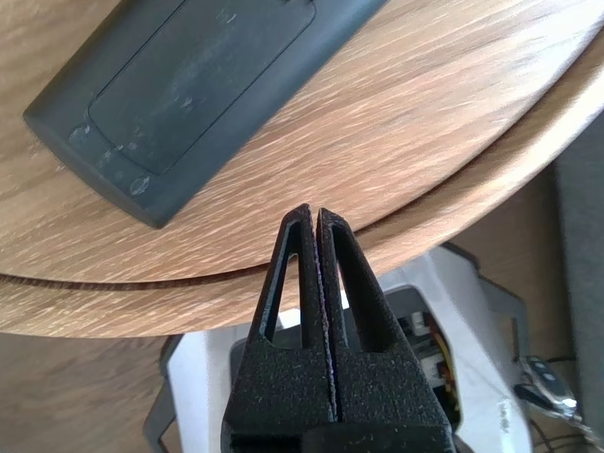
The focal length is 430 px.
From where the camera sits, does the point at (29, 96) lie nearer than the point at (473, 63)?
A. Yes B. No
A
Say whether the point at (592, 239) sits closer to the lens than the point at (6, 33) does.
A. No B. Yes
A
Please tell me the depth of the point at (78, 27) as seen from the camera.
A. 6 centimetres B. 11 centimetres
B
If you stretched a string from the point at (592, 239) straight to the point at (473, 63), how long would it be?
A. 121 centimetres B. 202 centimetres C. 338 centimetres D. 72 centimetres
D
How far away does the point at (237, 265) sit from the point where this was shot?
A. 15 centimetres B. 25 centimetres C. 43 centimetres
A
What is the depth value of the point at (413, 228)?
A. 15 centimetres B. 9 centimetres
A
